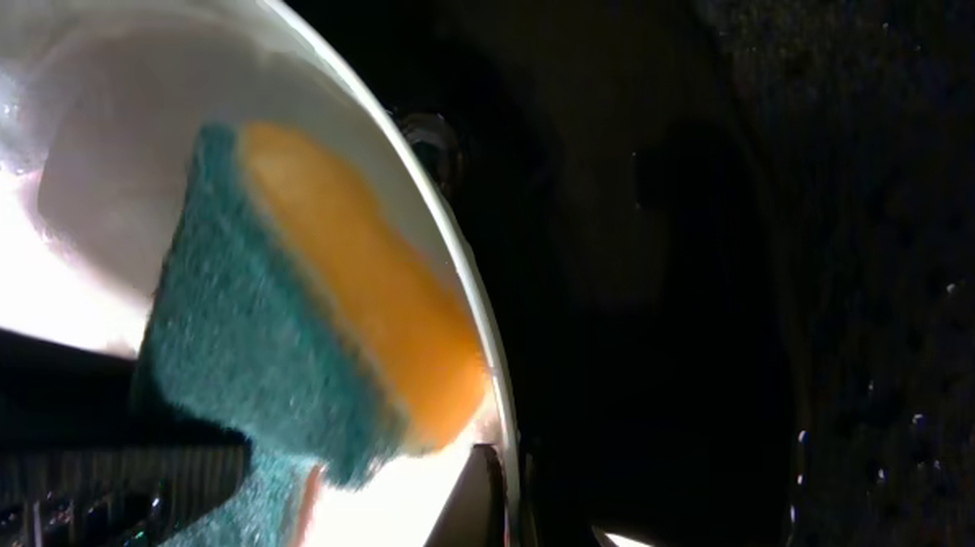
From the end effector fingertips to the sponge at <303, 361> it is 41 millimeters.
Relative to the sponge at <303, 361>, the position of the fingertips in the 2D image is lower.
